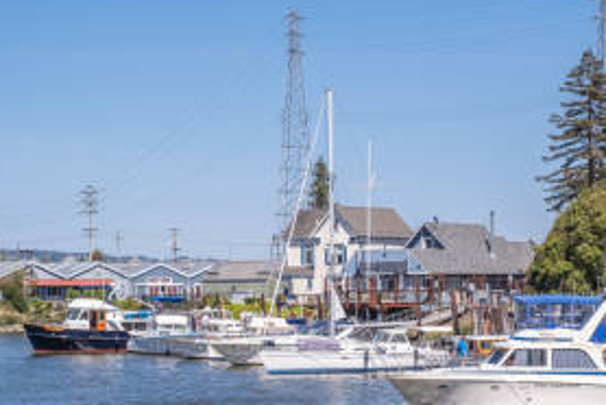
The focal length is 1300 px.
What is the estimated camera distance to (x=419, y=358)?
6752 cm

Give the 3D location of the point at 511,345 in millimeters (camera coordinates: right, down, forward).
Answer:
(7374, 5071, 45646)

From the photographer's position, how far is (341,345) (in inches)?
2721

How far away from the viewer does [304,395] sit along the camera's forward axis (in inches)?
2309

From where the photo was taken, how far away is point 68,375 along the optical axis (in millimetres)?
76265

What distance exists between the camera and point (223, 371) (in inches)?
3040

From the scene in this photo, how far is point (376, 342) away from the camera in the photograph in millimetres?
68482

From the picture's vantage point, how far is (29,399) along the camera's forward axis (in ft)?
199

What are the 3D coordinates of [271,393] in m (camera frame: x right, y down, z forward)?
(-1.45, 8.81, 60.25)

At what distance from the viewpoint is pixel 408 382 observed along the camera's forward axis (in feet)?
153

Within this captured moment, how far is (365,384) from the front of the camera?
6403 cm
